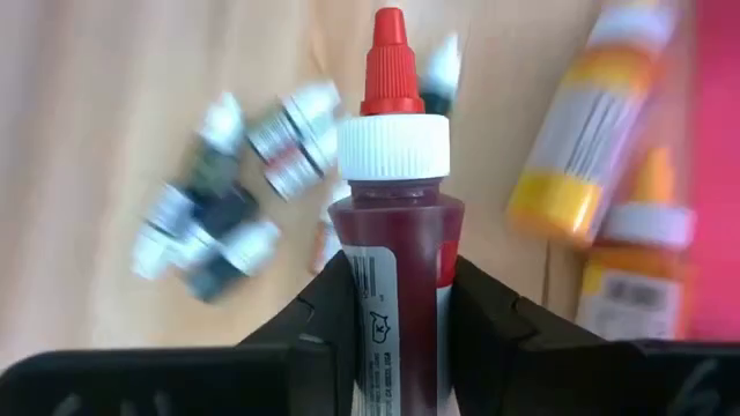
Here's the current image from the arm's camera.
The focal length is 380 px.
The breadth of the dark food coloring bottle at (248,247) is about 0.019 m.
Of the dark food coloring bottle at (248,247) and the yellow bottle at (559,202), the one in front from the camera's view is the yellow bottle.
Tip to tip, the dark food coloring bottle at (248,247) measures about 0.047 m.
